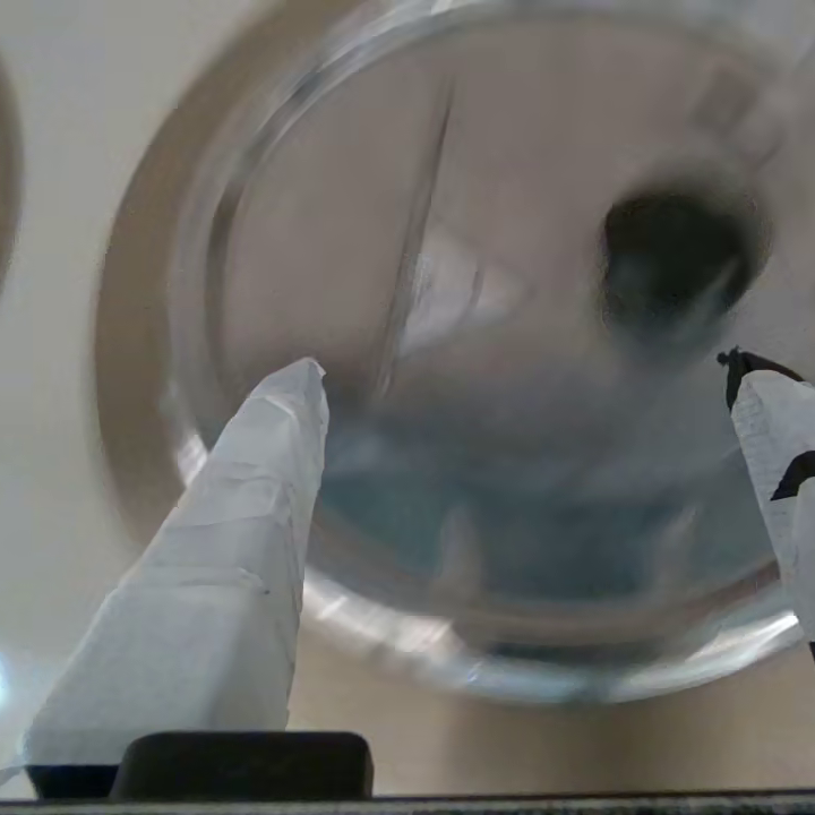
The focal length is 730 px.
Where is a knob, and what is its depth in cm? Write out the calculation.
Location: (678, 262)
Edges: (604, 266), (754, 269)
Size in pixels = √((754 − 604)² + (269 − 266)²) = 150 px
Physical size ≈ 4.5 cm
Distance = focal length × physical size / size in pixels = 730 × 4.5 / 150 = 21.9 cm
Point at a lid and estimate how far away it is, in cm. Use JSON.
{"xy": [537, 284], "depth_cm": 22.9}
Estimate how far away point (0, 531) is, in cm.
22.4
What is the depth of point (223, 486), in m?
0.09
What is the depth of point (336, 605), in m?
0.20
